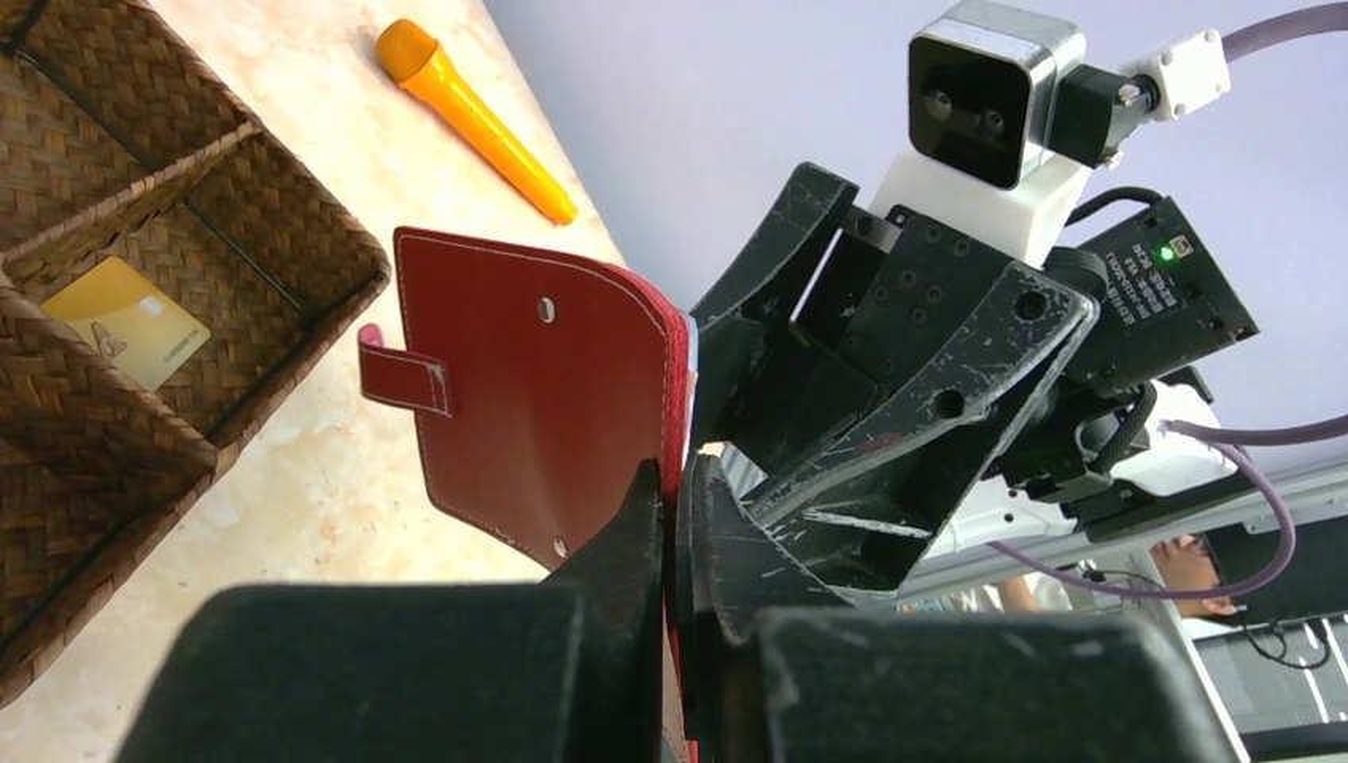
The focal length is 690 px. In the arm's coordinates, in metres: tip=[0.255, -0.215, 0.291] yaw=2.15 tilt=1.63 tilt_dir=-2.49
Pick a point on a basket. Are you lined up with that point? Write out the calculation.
Basket: pixel (283, 269)
Where the gripper would land if it went straight down: (107, 731)
Gap right in the picture ≈ -0.047 m (as if seen from straight overhead; perspective puts the point's pixel right of the landing spot)
Gap up in the picture ≈ 0.231 m
Picture right, in the arm's axes = (cos(yaw), sin(yaw)) = (cos(2.15), sin(2.15)) = (-0.547, 0.837)
Picture up, in the arm's axes = (-sin(yaw), cos(yaw)) = (-0.837, -0.547)
Move = gap right × picture right + gap up × picture up = -0.047 × (-0.547, 0.837) + 0.231 × (-0.837, -0.547) = (-0.168, -0.166) m
New position = tip + move = (0.255, -0.215) + (-0.168, -0.166) = (0.087, -0.381) m
Distance to move = √((-0.168)² + (-0.166)²) = 0.236 m
Lined up (within 0.02 m)? 0.236 ≥ 0.02, so no
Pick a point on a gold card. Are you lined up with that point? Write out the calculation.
Gold card: pixel (132, 325)
Where the gripper would land if it went straight down: (107, 731)
Gap right in the picture ≈ -0.083 m (as if seen from straight overhead; perspective puts the point's pixel right of the landing spot)
Gap up in the picture ≈ 0.157 m
Picture right, in the arm's axes = (cos(yaw), sin(yaw)) = (cos(2.15), sin(2.15)) = (-0.547, 0.837)
Picture up, in the arm's axes = (-sin(yaw), cos(yaw)) = (-0.837, -0.547)
Move = gap right × picture right + gap up × picture up = -0.083 × (-0.547, 0.837) + 0.157 × (-0.837, -0.547) = (-0.086, -0.155) m
New position = tip + move = (0.255, -0.215) + (-0.086, -0.155) = (0.169, -0.370) m
Distance to move = √((-0.086)² + (-0.155)²) = 0.177 m
Lined up (within 0.02 m)? 0.177 ≥ 0.02, so no
